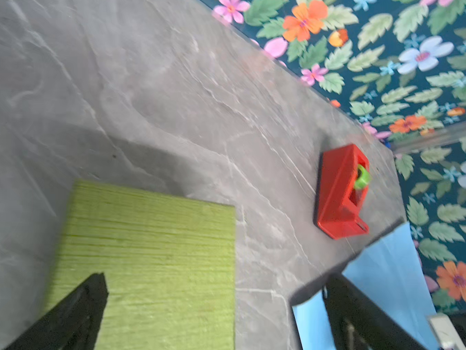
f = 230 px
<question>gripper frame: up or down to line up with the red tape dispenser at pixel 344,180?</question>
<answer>down</answer>
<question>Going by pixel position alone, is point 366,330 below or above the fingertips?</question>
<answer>below</answer>
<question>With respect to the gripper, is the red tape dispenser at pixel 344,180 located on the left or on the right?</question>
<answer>right</answer>
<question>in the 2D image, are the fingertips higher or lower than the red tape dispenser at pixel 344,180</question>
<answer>lower</answer>
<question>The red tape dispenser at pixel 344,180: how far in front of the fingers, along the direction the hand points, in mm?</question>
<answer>277mm</answer>
